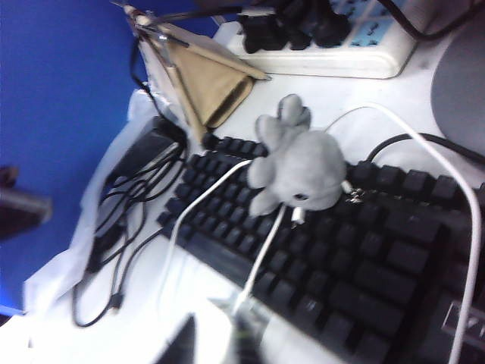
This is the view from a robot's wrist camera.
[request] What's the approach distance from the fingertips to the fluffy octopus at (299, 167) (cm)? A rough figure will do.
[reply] 13 cm
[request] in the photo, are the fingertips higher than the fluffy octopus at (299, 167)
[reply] No
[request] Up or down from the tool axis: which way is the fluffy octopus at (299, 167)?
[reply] Down
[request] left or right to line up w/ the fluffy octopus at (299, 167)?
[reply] Right
